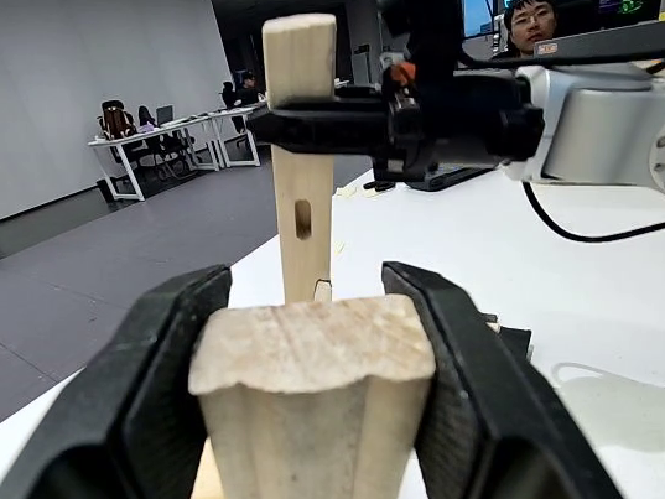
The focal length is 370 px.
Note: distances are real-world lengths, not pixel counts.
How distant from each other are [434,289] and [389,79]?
0.517 ft

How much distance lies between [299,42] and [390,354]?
176 millimetres

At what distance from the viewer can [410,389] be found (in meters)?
0.061

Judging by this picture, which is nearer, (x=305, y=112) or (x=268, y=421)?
(x=268, y=421)

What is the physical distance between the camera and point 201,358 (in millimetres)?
66

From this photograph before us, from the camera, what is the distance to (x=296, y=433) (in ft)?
0.211

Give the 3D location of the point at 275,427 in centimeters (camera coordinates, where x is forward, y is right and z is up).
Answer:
(6.4, -1.0, -3.1)

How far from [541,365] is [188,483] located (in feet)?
1.081

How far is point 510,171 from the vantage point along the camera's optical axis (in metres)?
0.222

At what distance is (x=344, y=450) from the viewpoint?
6.7 centimetres

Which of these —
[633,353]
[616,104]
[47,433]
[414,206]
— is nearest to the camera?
[47,433]

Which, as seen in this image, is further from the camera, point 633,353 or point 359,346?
point 633,353

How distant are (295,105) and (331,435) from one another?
0.174 metres

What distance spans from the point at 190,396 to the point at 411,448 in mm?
43

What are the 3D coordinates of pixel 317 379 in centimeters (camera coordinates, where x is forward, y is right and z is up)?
(6.1, -0.2, -2.1)

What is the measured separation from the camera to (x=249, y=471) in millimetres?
71

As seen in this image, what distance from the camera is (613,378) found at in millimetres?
296

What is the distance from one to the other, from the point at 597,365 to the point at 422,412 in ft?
1.068

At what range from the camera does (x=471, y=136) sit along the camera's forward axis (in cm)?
20.1

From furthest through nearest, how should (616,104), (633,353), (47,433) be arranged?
1. (633,353)
2. (616,104)
3. (47,433)

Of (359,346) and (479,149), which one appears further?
(479,149)

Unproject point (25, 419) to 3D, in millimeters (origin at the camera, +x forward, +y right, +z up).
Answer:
(370, -311, -172)

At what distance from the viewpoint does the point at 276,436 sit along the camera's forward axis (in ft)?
0.212
